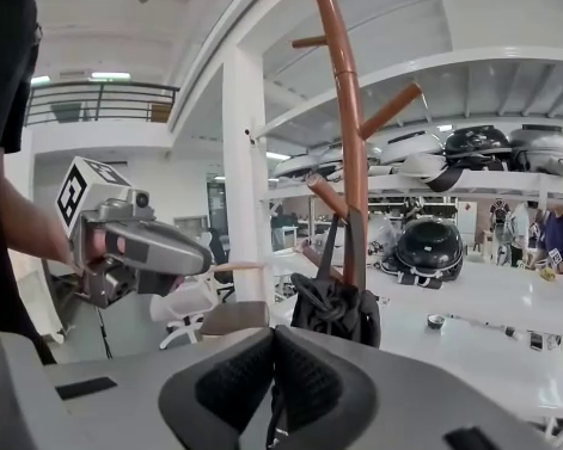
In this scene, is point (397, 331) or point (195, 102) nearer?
point (397, 331)

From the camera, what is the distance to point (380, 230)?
911mm

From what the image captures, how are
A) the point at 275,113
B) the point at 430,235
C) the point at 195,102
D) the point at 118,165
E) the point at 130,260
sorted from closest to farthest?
the point at 130,260
the point at 430,235
the point at 195,102
the point at 275,113
the point at 118,165

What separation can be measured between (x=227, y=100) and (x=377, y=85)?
1.122m

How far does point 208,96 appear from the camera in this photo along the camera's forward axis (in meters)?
1.788

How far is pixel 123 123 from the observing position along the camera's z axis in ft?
7.671

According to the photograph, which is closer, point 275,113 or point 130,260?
point 130,260

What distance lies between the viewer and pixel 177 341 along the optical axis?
1.169 m

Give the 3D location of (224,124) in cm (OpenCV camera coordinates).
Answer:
(-45.3, -82.1, 133.9)

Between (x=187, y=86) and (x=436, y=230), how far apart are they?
2.867 m

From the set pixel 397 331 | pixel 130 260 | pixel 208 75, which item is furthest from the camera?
pixel 208 75

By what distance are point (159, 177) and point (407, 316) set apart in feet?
15.305

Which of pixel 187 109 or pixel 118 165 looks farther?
pixel 118 165

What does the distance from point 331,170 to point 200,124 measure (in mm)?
2538

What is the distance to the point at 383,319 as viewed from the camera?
105.5 cm

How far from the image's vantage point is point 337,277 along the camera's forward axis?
0.910ft

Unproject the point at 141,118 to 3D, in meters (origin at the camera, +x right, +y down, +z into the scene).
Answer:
(-2.638, -2.105, 2.685)

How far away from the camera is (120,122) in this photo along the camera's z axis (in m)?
2.295

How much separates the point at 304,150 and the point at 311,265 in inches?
46.39

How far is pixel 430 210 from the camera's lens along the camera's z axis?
15.633 feet

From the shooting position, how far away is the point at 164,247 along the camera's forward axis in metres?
0.143

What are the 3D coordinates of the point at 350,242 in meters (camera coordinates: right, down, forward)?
(0.098, 0.024, 0.247)

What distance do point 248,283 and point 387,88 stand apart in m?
1.446
